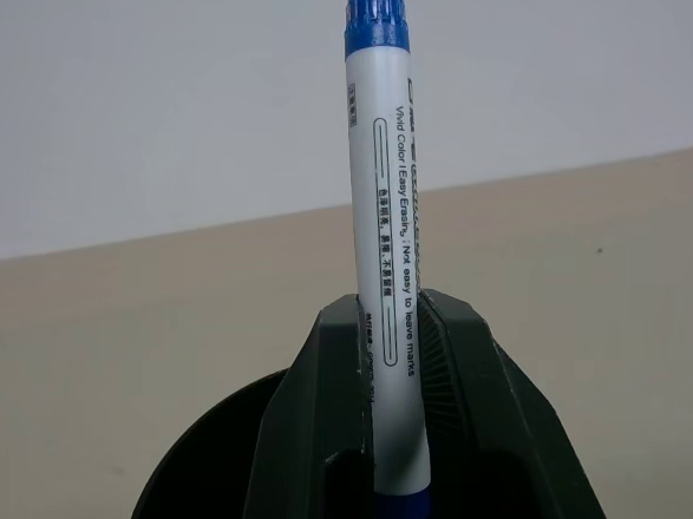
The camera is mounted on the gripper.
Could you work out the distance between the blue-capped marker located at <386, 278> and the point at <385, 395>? Best guess: 0.9 in.
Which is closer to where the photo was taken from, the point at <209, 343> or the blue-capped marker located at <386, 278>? The blue-capped marker located at <386, 278> is closer.
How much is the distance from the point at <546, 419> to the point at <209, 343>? About 13.1 in, straight-line.
